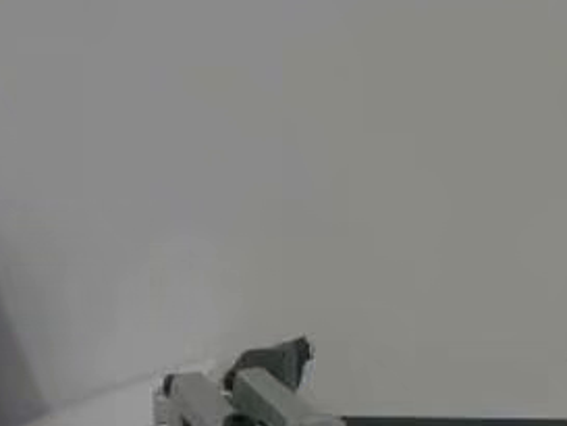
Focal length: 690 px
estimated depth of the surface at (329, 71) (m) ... 0.669
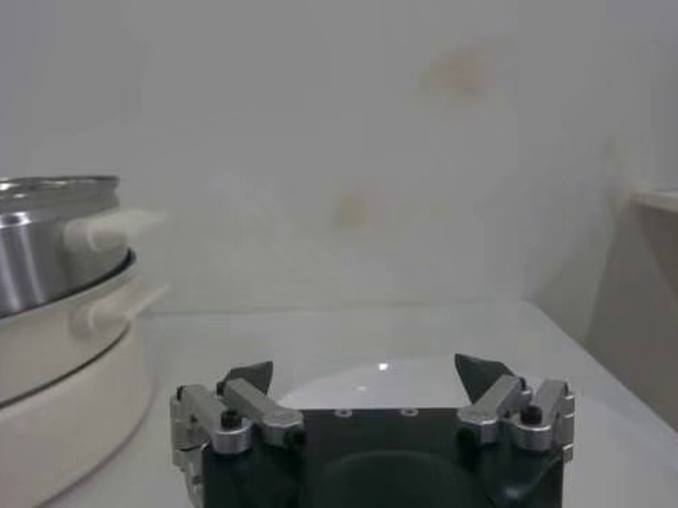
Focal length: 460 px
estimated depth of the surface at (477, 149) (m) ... 0.632
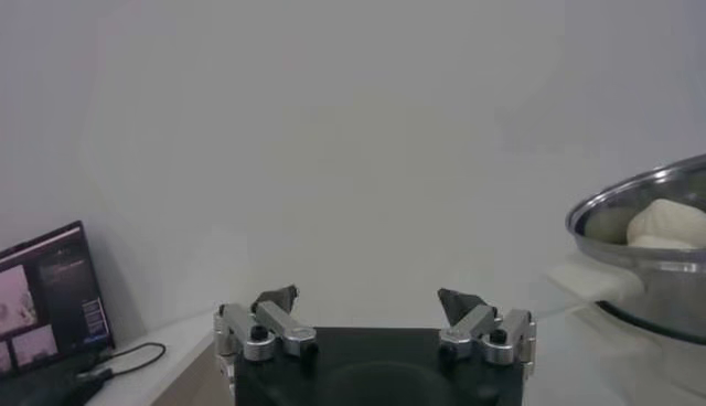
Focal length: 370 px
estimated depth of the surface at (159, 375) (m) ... 0.483
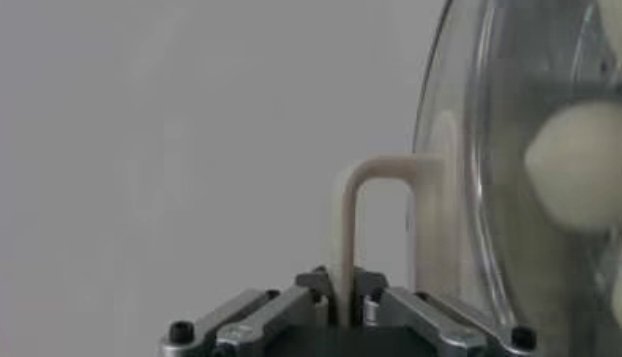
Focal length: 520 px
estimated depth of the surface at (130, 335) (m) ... 0.486
